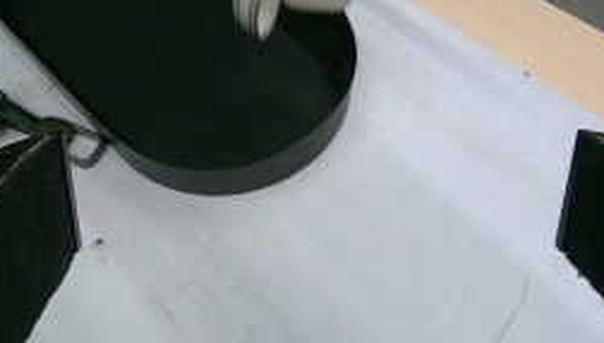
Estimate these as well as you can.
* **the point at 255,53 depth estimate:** 13 inches
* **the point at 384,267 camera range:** 10 inches
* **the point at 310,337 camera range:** 10 inches
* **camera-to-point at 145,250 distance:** 10 inches
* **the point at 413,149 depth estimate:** 11 inches
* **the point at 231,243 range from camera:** 10 inches
